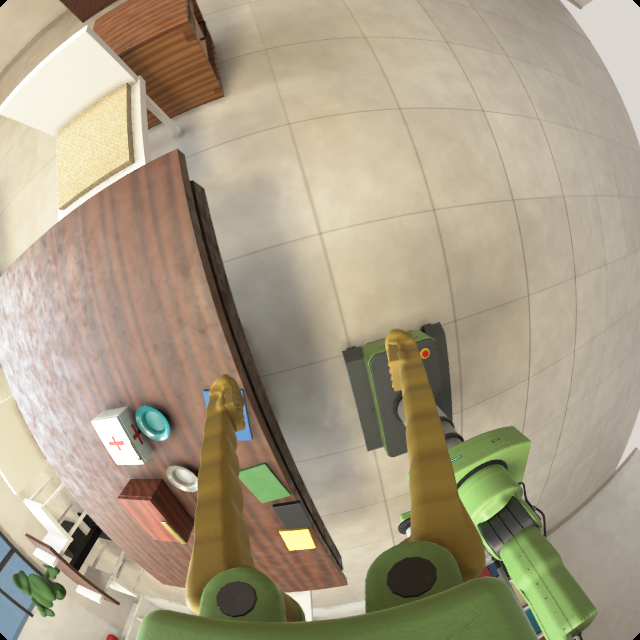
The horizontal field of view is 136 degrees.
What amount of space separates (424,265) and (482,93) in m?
1.29

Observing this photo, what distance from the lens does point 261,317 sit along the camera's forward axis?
127.3 cm

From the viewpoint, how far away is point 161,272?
475mm

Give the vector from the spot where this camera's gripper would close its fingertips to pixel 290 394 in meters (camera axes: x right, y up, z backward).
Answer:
(-0.149, -0.356, -1.194)

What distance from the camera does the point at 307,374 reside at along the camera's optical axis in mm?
1346

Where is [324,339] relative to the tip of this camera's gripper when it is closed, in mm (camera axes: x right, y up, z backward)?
(27, -63, -1143)

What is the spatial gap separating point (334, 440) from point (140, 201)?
144.9cm

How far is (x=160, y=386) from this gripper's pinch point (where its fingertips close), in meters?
0.52

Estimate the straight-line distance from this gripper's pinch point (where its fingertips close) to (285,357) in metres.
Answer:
1.17

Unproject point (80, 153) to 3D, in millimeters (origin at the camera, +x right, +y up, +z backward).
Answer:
(-869, 604, -564)

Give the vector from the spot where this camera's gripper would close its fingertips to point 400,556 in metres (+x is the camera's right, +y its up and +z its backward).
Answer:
(0.021, -0.014, 0.134)

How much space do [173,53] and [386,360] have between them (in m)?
1.59

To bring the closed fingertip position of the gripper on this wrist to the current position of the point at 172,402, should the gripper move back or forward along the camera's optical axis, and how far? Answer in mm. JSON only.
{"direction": "forward", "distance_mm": 363}

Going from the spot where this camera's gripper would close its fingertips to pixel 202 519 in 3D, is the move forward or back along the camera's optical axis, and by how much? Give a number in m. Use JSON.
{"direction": "back", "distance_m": 0.113}

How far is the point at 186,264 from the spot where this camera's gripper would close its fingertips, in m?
0.42

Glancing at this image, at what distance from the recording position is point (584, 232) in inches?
50.31

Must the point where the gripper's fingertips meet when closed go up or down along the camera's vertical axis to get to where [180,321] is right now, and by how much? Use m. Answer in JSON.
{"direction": "up", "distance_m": 0.029}

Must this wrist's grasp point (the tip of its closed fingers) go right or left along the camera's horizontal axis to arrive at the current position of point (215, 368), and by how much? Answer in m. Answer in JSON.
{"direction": "left", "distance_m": 0.211}

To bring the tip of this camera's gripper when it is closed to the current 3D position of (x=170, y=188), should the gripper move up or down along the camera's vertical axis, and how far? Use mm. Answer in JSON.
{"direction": "up", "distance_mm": 297}

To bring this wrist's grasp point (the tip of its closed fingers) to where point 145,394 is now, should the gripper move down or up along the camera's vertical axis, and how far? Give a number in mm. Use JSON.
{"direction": "down", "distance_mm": 143}
